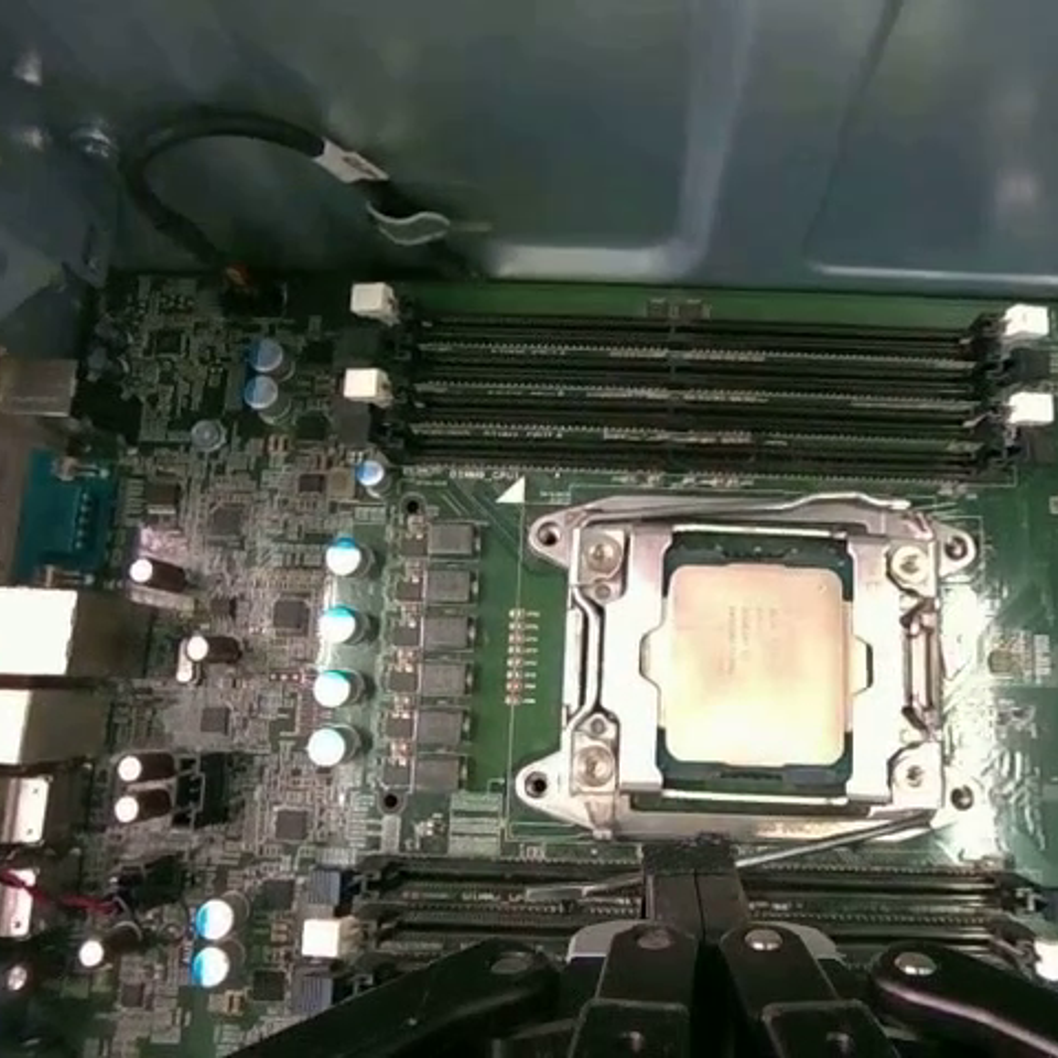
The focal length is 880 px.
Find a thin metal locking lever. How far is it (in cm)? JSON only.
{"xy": [838, 843], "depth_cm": 18.9}
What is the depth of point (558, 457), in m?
0.203
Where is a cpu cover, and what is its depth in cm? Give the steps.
Location: (605, 660)
Endpoints: (565, 662), (941, 668)
Size in the image = √((941 − 565)² + (668 − 662)²) = 376 px
Physical size ≈ 8.3 cm
Distance = focal length × physical size ÷ size in the image = 880 × 8.3 ÷ 376 = 19.4 cm
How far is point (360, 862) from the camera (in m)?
0.183
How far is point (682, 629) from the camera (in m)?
0.191
